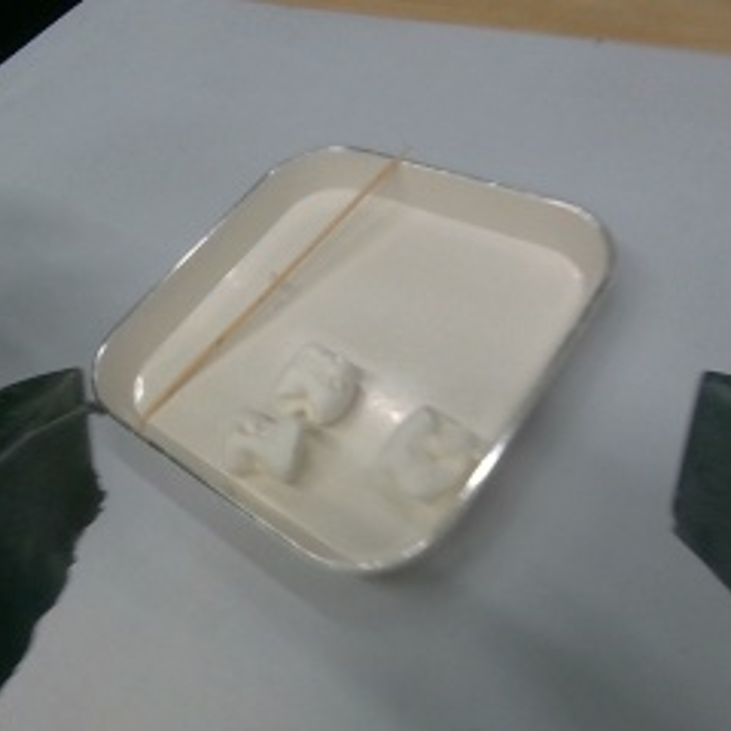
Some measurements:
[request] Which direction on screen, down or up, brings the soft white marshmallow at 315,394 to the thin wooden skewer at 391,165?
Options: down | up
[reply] up
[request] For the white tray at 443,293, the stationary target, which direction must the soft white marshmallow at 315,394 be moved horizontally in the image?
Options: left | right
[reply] right
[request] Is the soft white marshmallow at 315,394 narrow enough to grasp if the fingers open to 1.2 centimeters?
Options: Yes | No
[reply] No
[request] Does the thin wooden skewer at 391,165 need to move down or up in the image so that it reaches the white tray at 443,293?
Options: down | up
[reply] down
